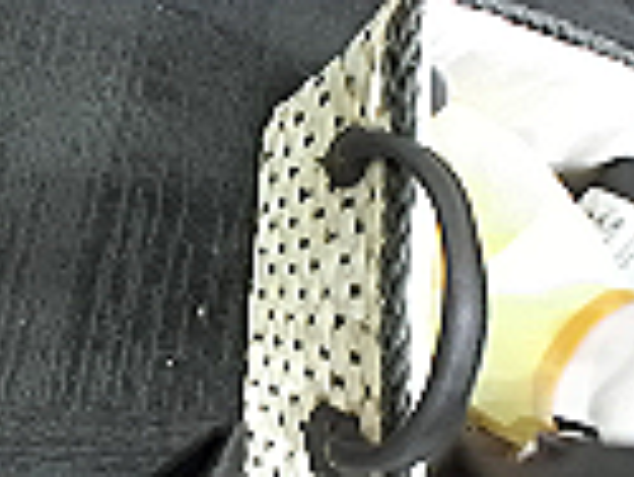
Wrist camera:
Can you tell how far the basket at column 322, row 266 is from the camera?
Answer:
~23.8 cm
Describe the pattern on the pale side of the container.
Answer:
small dark spots in rows
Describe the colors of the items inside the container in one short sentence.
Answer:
The items inside are mostly white and pale yellow, with some orange and black.
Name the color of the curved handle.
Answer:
black or dark gray
